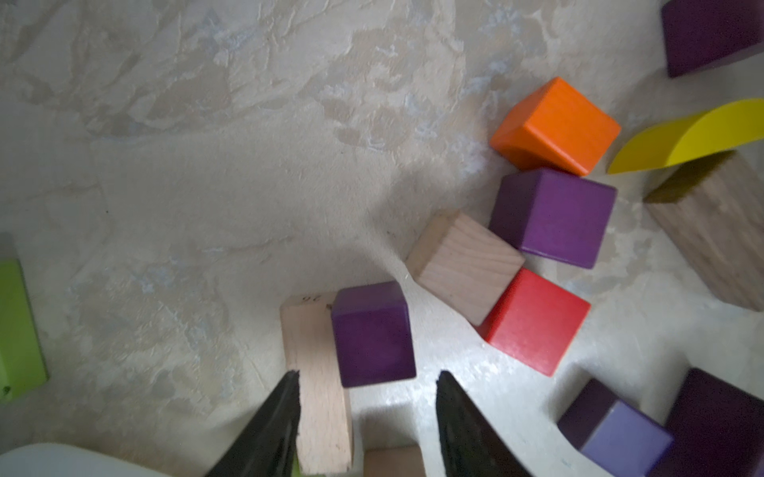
<question>Move the jaws to point at the purple cube at (553, 209): how far each way? Roughly is fine.</question>
<answer>65 mm right and 52 mm up, then it's aligned.</answer>
<question>How much reach is still needed along the approach axis to get level with the purple cube at (553, 209)? Roughly is fine.</question>
<answer>25 mm or so.</answer>
